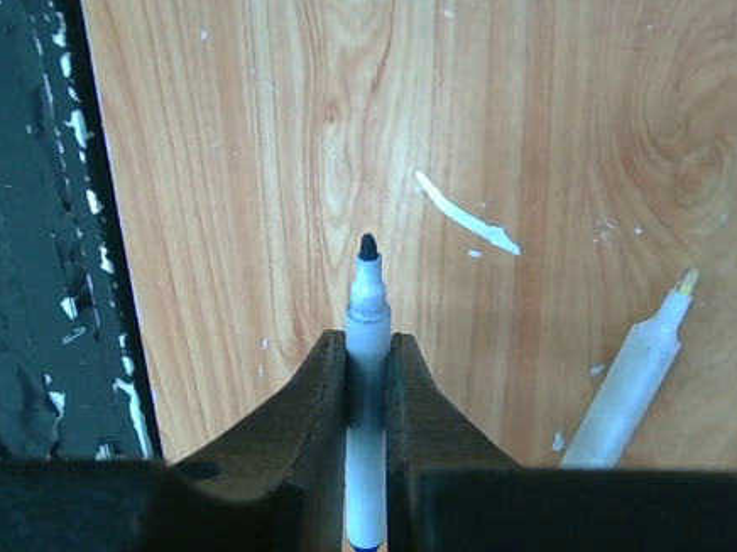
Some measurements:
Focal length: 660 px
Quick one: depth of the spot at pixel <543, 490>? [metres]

0.033

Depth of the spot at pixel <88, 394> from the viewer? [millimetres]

242

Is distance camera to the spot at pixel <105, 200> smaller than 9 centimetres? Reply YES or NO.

NO

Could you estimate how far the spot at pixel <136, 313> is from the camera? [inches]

8.7

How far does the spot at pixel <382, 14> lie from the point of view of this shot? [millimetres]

161

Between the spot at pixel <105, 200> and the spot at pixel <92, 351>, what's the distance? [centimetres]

5.8

